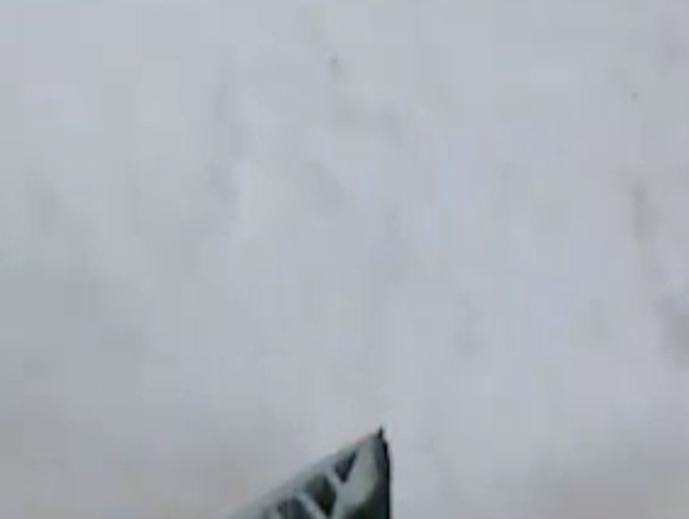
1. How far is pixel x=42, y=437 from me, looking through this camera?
194 mm.
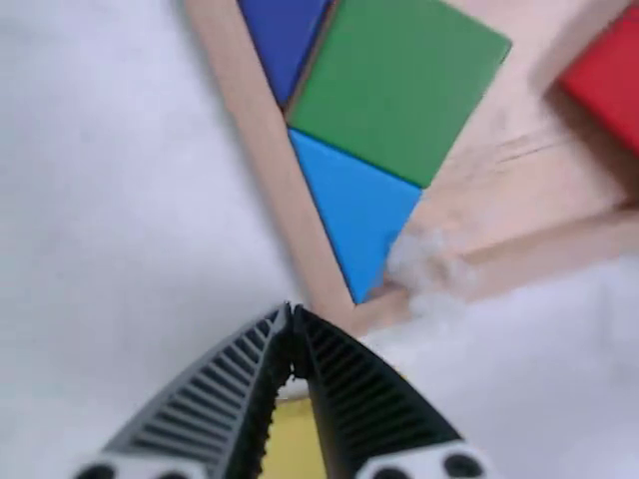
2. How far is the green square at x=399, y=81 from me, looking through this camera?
106 mm.
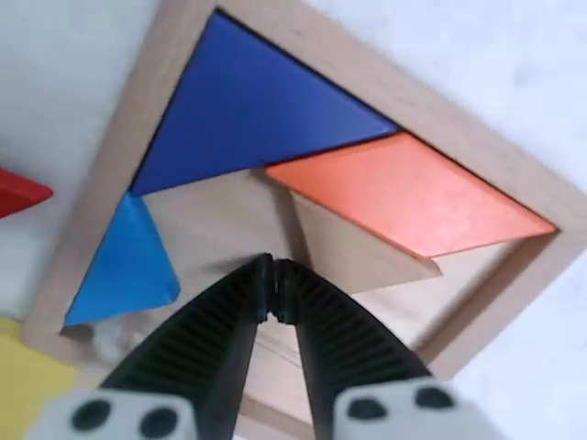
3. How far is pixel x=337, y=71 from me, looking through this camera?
94 mm.
